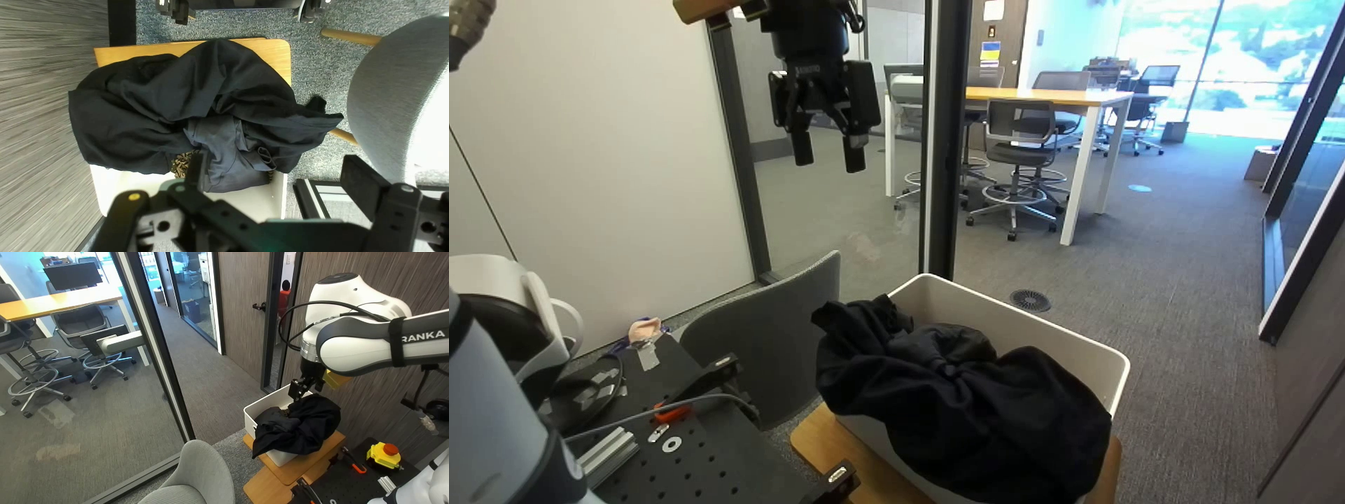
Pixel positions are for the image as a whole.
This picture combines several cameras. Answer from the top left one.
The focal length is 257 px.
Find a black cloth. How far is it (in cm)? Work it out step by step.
Location: (168, 94)
Edge pixels: (69, 107), (302, 105)
Size in the image = √((302 − 69)² + (107 − 105)²) = 233 px
Actual size ≈ 35.6 cm
Distance = focal length × actual size ÷ size in the image = 257 × 35.6 ÷ 233 = 39.3 cm
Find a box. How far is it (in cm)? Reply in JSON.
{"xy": [252, 202], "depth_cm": 57.2}
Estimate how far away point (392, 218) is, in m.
0.088
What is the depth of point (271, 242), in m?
0.074
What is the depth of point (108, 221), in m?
0.092
